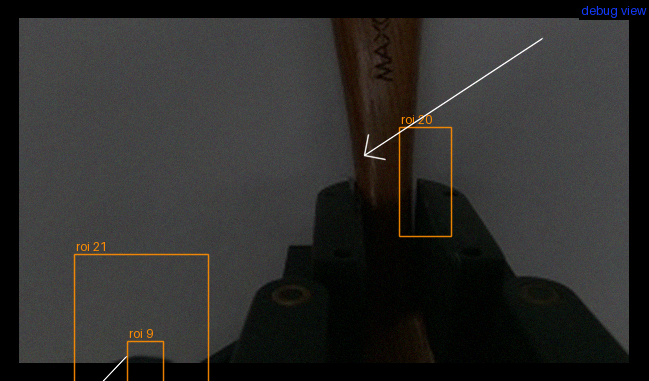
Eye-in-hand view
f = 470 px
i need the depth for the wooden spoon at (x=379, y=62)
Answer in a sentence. The wooden spoon at (x=379, y=62) has a depth from the camera of 0.09 m.
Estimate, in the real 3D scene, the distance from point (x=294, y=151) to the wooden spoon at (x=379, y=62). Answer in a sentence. Point (x=294, y=151) and the wooden spoon at (x=379, y=62) sit about 0.03 m from each other.
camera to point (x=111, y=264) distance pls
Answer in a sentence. In camera coordinates, point (x=111, y=264) has a depth of 0.11 m.
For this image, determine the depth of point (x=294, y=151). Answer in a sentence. The distance from the camera to point (x=294, y=151) comes out to 0.11 m.
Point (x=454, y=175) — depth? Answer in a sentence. The range from the camera to point (x=454, y=175) is 0.11 m.
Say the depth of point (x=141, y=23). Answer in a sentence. Point (x=141, y=23) is at a depth of 0.11 m.
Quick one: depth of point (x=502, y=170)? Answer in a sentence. By my estimate, point (x=502, y=170) is 0.11 m from the camera.
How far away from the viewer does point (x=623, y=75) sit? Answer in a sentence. Point (x=623, y=75) is at a depth of 0.11 m.
